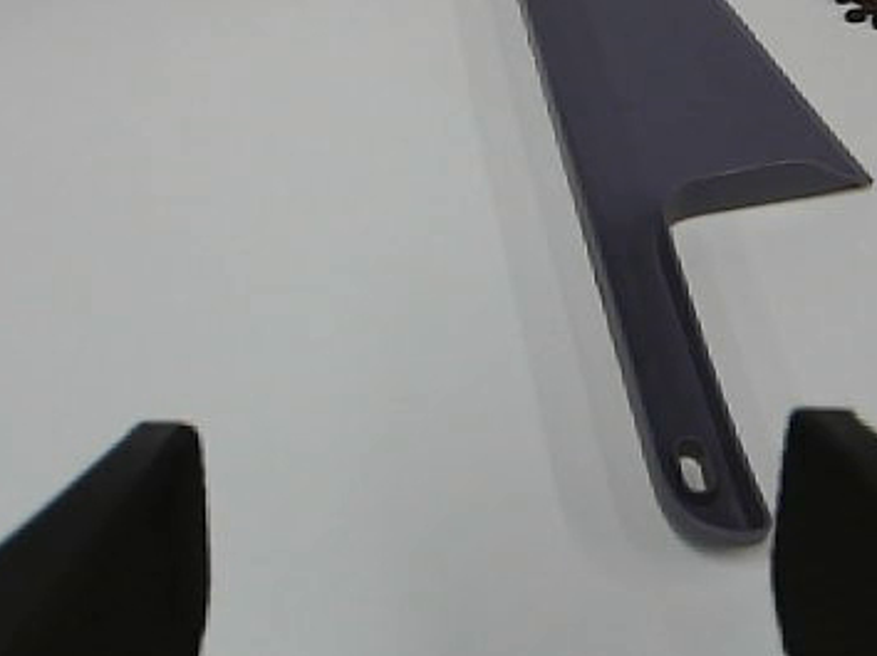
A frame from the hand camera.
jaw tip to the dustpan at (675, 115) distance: 39 cm
